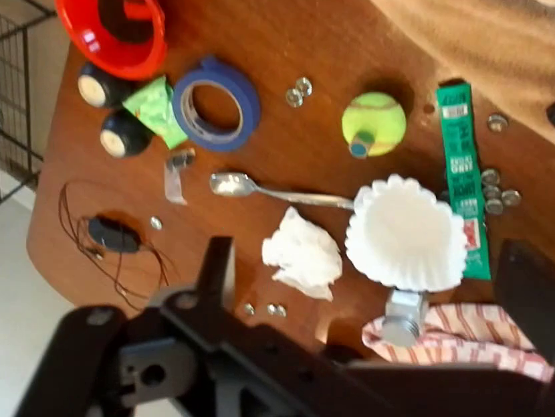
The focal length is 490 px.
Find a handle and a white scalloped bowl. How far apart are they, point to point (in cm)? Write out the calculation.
Handle: pixel (312, 199), depth ≈ 63.6 cm
White scalloped bowl: pixel (404, 244), depth ≈ 61.7 cm
Gap across the image ≈ 12.8 cm
Depth gap = 63.6 - 61.7 = 1.9 cm
Straight-line distance = √(gap across the image² + depth gap²) = √(12.8² + 1.9²) = 12.9 cm
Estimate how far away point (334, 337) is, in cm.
82.5
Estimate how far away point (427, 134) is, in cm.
52.0
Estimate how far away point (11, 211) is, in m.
2.420
